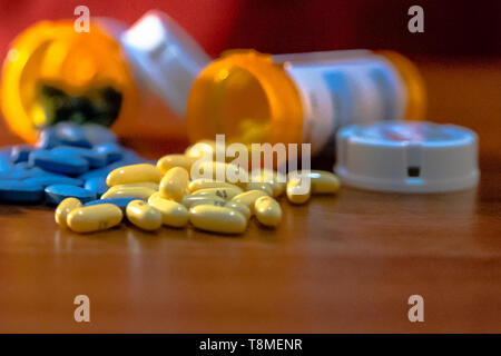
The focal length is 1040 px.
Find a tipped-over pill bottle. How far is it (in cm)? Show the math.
Location: (301, 95)
Edge pixels: (187, 108), (421, 86)
Size in pixels = sqrt((421 - 187)**2 + (108 - 86)**2) = 235 px
True size ~ 8.0 cm
Distance from the camera = focal length * true size / size in pixels = 1040 * 8.0 / 235 = 35.4 cm
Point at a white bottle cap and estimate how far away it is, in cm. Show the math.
Location: (408, 157)
Edge pixels: (337, 155), (477, 159)
Size in pixels = sqrt((477 - 337)**2 + (159 - 155)**2) = 140 px
True size ~ 4.2 cm
Distance from the camera = focal length * true size / size in pixels = 1040 * 4.2 / 140 = 31.2 cm
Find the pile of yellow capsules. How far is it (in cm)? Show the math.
Location: (189, 197)
Edge pixels: (58, 206), (339, 188)
Size in pixels = sqrt((339 - 58)**2 + (206 - 188)**2) = 282 px
True size ~ 7.5 cm
Distance from the camera = focal length * true size / size in pixels = 1040 * 7.5 / 282 = 27.7 cm
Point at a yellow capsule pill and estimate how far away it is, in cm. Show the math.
Location: (226, 205)
Edge pixels: (194, 201), (249, 210)
Size in pixels = sqrt((249 - 194)**2 + (210 - 201)**2) = 56 px
True size ~ 1.5 cm
Distance from the camera = focal length * true size / size in pixels = 1040 * 1.5 / 56 = 27.9 cm
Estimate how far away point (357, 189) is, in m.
0.314
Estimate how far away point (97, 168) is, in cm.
32.0
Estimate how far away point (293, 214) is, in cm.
28.8
